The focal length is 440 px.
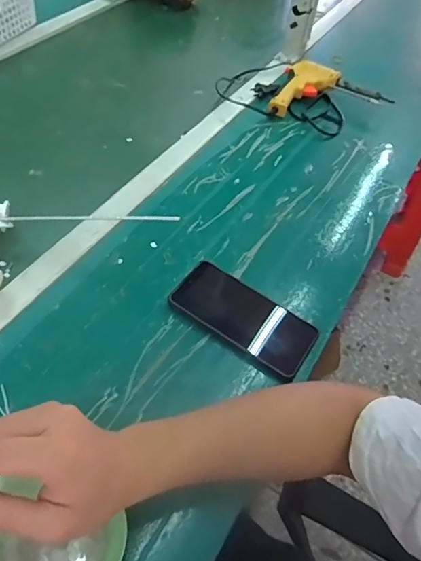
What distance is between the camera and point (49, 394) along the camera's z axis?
0.439 meters

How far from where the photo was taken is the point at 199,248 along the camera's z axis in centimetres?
56.8

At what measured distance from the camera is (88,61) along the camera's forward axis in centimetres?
84.6

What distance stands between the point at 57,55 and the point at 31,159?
0.303 m

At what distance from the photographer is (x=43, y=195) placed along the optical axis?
62.3cm

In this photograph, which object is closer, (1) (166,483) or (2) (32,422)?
(2) (32,422)

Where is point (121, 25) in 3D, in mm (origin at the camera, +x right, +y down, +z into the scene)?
(-197, -568, 988)

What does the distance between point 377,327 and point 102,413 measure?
4.150 feet

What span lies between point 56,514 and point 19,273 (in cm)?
32.3

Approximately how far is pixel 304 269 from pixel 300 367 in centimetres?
14.3

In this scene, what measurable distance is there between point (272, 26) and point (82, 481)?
1.064m

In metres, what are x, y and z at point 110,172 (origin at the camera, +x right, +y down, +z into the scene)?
(-0.152, -0.164, 0.673)

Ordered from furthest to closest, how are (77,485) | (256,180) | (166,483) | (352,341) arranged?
(352,341) > (256,180) > (166,483) > (77,485)

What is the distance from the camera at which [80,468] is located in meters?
0.280

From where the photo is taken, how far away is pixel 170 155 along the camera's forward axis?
706mm

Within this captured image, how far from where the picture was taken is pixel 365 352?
1431 millimetres

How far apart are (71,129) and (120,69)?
0.229m

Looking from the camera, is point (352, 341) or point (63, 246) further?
point (352, 341)

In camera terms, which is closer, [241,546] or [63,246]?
[63,246]

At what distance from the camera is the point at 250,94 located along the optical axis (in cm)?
80.3

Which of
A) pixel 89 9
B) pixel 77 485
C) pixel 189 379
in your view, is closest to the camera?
pixel 77 485

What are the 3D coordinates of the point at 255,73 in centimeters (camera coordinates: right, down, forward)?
(9.0, -41.3, 88.2)

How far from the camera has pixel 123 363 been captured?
46.5 centimetres
